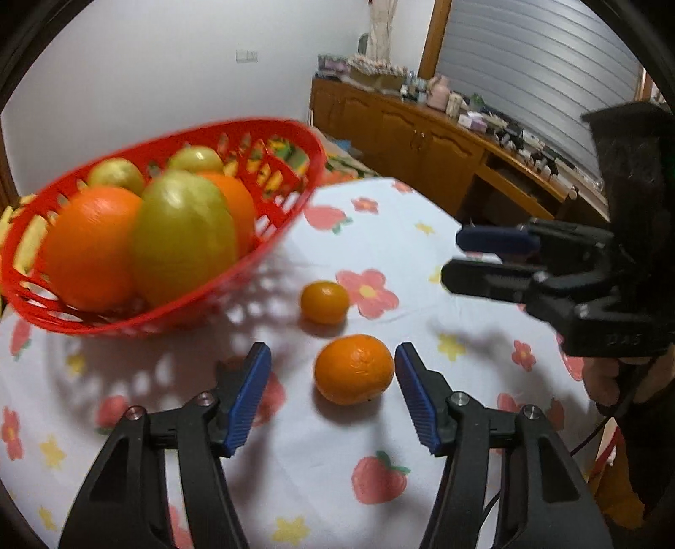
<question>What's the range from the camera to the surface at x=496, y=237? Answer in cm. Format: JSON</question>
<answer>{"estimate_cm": 14.0}</answer>
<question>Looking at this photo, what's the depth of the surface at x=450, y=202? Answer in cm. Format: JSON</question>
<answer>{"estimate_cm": 127.1}</answer>
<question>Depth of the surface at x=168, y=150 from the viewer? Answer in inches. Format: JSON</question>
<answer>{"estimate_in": 7.8}</answer>
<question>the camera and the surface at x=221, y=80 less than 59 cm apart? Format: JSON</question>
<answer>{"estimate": false}</answer>
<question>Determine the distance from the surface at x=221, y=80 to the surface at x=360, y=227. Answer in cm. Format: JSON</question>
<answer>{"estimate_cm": 189.8}</answer>
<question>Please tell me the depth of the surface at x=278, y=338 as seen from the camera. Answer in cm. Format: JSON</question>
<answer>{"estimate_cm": 17.3}</answer>
